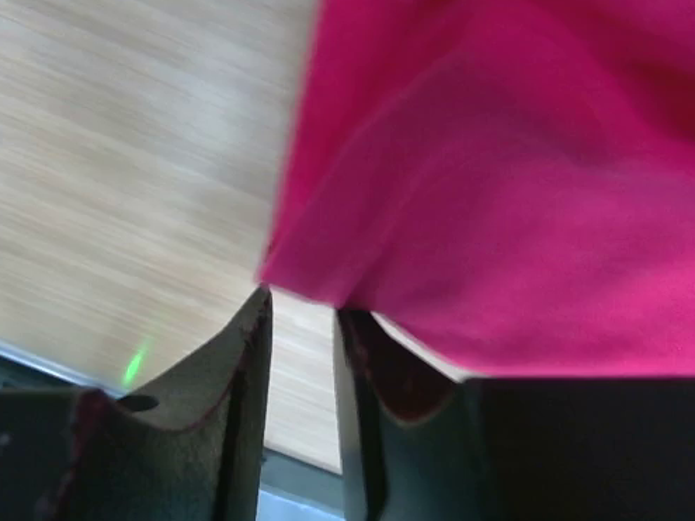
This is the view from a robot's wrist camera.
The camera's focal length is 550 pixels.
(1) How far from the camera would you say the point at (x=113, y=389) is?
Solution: 323 mm
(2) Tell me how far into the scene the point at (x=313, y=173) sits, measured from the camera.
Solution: 111 mm
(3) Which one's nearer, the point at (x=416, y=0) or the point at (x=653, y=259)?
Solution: the point at (x=416, y=0)
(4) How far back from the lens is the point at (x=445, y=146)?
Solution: 97 mm
